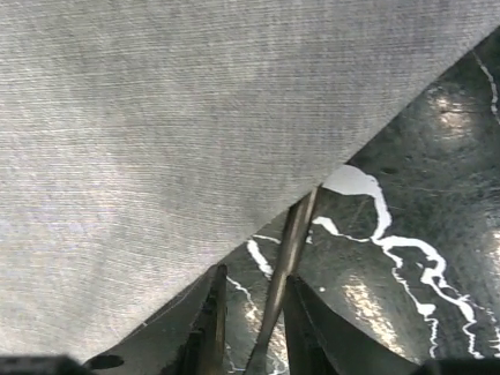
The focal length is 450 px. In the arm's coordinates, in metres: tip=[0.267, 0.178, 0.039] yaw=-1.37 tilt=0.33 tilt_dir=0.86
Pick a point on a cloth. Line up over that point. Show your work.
Cloth: at (219, 192)
Where the gripper would land: (270, 230)
Gap right in the image ≈ -0.018 m
Gap up in the image ≈ 0.019 m
Image right, in the arm's axes = (cos(yaw), sin(yaw)) = (cos(-1.37), sin(-1.37)) = (0.199, -0.980)
Image up, in the arm's axes = (-sin(yaw), cos(yaw)) = (0.980, 0.199)
Move = gap right * image right + gap up * image up = -0.018 * (0.199, -0.980) + 0.019 * (0.980, 0.199) = (0.015, 0.021) m
Target = tip + move = (0.267, 0.178) + (0.015, 0.021) = (0.282, 0.199) m
Length of the move = sqrt(0.015^2 + 0.021^2) = 0.026 m
Already lined up (within 0.02 m)? 0.026 >= 0.02, so no
